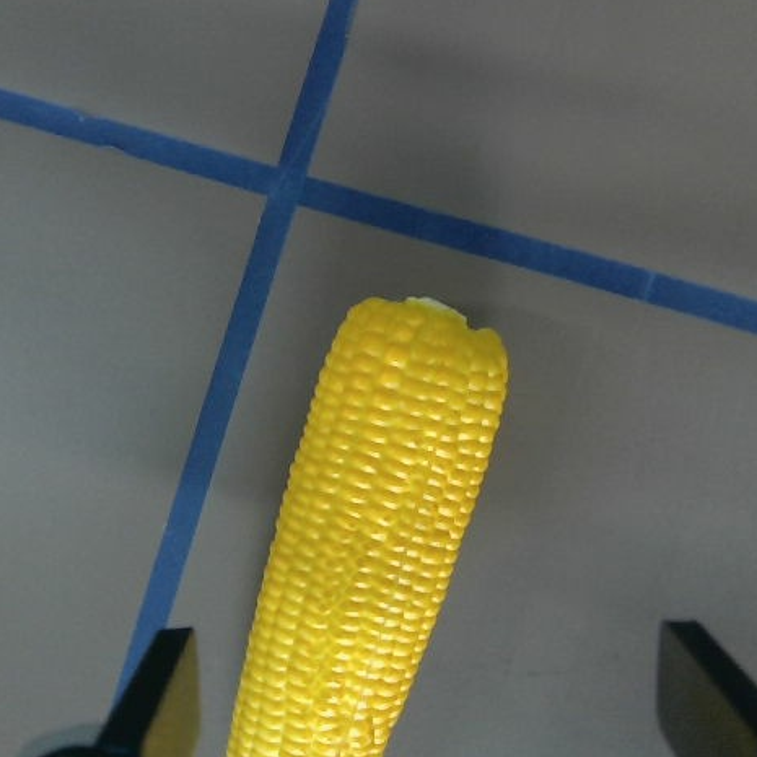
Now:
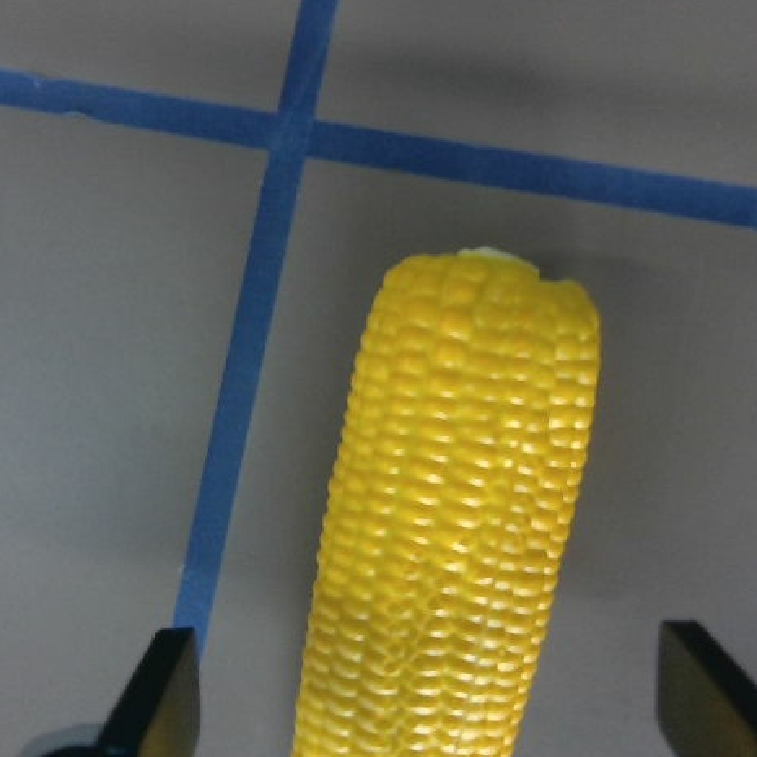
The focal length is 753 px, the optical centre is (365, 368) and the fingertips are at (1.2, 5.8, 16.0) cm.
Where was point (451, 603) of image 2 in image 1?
[373, 563]
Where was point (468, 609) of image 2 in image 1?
[385, 569]
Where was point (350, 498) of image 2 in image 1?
[306, 479]
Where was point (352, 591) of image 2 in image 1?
[300, 549]
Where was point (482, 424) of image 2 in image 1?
[408, 432]
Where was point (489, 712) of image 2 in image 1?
[394, 649]
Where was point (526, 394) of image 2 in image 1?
[443, 413]
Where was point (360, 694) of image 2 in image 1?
[299, 627]
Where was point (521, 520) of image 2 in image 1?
[431, 506]
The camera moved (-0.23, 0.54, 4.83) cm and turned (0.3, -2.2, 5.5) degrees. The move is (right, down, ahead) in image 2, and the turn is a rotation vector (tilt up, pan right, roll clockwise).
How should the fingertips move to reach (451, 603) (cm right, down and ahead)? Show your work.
In image 1: (373, 563)
Lens distortion: small
With the camera's turn undone = (373, 563) rotated by (-0.3, 2.2, -5.5) degrees = (421, 564)
Parallax in y = 564 - 603 = -39 px
Pixels from centre = 564 - 368 = 196 px
Depth = (focal length * move down - pixels from centre * move ahead) / parallax = (753 * 0.54 - 196 * 4.83) / (-39) = (406.62 - 946.68) / (-39) = -540.06 / (-39) = 13.8 cm
Right of the camera = (x - centre x) * depth / focal length = (451 - 365) * 13.8 / 753 = 1.6 cm
Down from the camera = (y - centre y) * depth / focal length = (603 - 368) * 13.8 / 753 = 4.3 cm
From the fingertips = (right, down, depth) - fingertips = (1.6, 4.3, 13.8) - (1.2, 5.8, 16.0) = (0.4, -1.5, -2.2) cm
Would the fingertips close on that exact spot? maybe
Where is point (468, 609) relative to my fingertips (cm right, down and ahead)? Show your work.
In image 1: (385, 569)
Lens distortion: small
With the camera's turn undone = (385, 569) rotated by (-0.3, 2.2, -5.5) degrees = (433, 569)
Parallax in y = 569 - 609 = -40 px
Pixels from centre = 569 - 368 = 201 px
Depth = (focal length * move down - pixels from centre * move ahead) / parallax = (753 * 0.54 - 201 * 4.83) / (-40) = (406.62 - 970.83) / (-40) = -564.21 / (-40) = 14.1 cm
Right of the camera = (x - centre x) * depth / focal length = (468 - 365) * 14.1 / 753 = 1.9 cm
Down from the camera = (y - centre y) * depth / focal length = (609 - 368) * 14.1 / 753 = 4.5 cm
From the fingertips = (right, down, depth) - fingertips = (1.9, 4.5, 14.1) - (1.2, 5.8, 16.0) = (0.7, -1.3, -1.9) cm
Would the fingertips close on that exact spot? maybe
